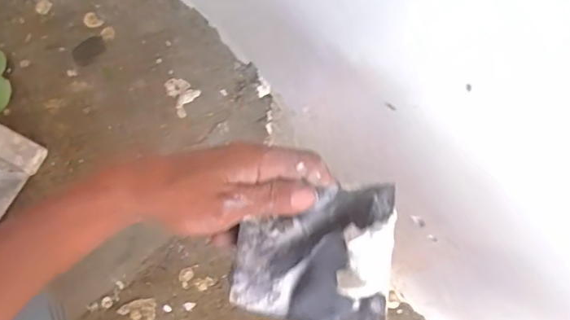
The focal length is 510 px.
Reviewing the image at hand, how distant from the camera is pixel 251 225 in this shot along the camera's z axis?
336 mm

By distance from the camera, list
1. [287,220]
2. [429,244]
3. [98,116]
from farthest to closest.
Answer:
[98,116], [429,244], [287,220]

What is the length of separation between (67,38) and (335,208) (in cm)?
44.1

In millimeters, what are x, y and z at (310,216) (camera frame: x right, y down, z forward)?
(16, 37, 334)

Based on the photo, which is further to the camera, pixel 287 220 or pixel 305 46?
pixel 305 46

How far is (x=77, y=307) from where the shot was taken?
25.09 inches

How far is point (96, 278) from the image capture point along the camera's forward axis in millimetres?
630

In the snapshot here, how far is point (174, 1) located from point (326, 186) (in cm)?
40.0

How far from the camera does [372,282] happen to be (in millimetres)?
314

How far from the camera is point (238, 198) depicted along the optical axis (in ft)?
1.014

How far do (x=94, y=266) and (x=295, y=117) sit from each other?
0.313 metres

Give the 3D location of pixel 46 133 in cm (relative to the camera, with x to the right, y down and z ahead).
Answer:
(-27.7, -3.0, 56.9)

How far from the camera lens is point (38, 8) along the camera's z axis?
0.611 m

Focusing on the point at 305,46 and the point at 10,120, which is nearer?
the point at 10,120

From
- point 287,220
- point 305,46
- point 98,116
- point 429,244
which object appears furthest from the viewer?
point 305,46

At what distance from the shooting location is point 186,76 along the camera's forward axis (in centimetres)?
59.3

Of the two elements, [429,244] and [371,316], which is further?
[429,244]

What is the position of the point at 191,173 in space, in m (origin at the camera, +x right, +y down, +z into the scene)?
(-0.058, 0.009, 0.309)

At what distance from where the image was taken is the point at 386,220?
324 millimetres

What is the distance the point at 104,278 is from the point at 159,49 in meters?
0.300

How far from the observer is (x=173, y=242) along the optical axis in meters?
0.690

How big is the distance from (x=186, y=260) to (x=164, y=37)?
0.301m

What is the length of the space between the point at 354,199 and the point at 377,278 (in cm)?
5.1
